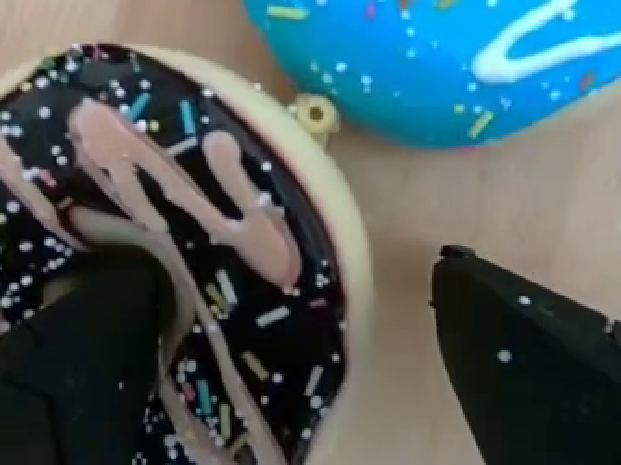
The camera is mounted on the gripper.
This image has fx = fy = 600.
* **the blue-sprinkled donut at (451, 36) vertical alignment error from the gripper's centerline, hand camera (inches):** up: 1.7
* **move to the dark brown-sprinkled donut at (121, 145) in tool frame (inches):** left: 1.1, then up: 1.1, then back: 0.6
* **distance from camera to the blue-sprinkled donut at (451, 36) (inches):** 3.4
* **sideways offset of the blue-sprinkled donut at (451, 36) from fingertips (inches):** right: 0.8
